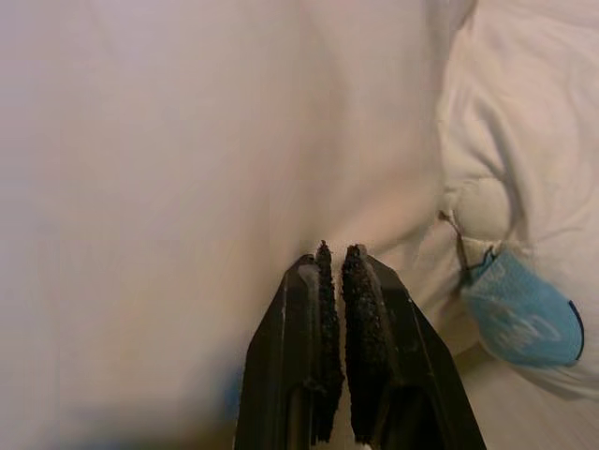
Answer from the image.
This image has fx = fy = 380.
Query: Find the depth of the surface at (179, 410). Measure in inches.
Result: 3.2
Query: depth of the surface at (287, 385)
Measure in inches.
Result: 2.5
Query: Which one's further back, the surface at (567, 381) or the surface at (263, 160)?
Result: surface at (567, 381)
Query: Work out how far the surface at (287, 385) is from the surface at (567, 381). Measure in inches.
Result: 9.5
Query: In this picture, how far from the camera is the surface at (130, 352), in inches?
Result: 3.3
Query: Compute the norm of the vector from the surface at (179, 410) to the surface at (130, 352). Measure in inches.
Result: 0.7
